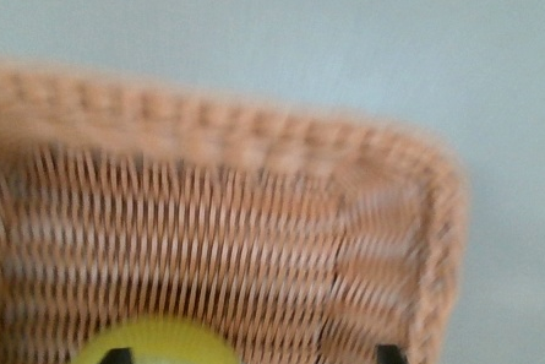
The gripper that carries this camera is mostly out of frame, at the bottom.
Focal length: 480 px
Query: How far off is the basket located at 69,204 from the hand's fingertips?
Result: 13.1 cm
